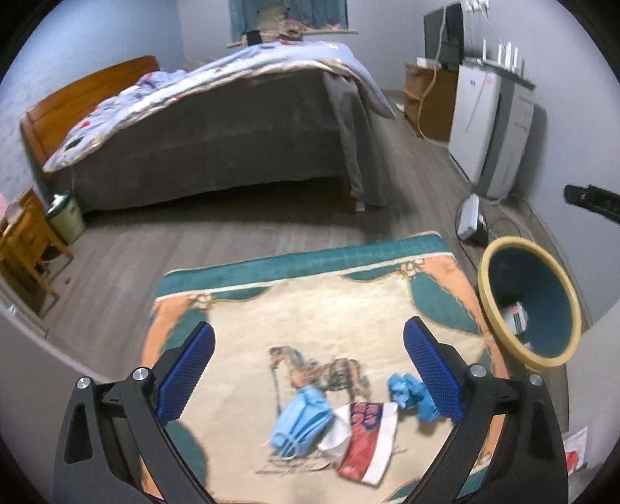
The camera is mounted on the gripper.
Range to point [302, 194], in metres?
0.917
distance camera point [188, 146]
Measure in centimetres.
68.2
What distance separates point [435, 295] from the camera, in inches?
12.2
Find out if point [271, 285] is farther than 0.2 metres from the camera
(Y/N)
Y.
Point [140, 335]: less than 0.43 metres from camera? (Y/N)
N.
